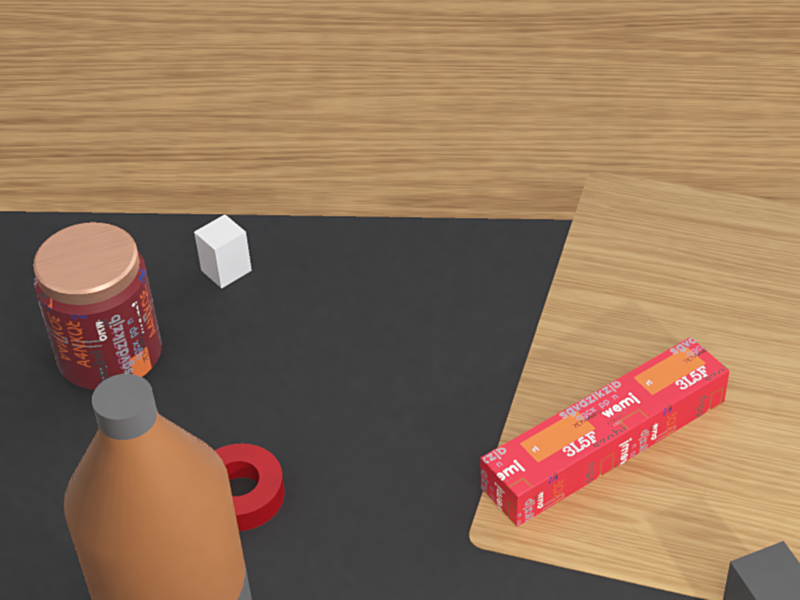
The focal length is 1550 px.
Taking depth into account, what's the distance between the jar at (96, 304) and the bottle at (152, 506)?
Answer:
Approximately 366 mm.
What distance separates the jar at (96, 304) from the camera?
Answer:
It's roughly 1126 mm from the lens.
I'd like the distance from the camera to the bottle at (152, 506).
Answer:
Somewhere near 788 mm.
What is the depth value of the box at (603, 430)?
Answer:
Around 1096 mm.
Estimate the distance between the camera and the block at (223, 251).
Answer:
Looks like 1242 mm.
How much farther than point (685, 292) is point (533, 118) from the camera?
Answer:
Roughly 1454 mm farther from the camera.
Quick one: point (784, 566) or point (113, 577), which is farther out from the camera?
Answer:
I'd go with point (784, 566).
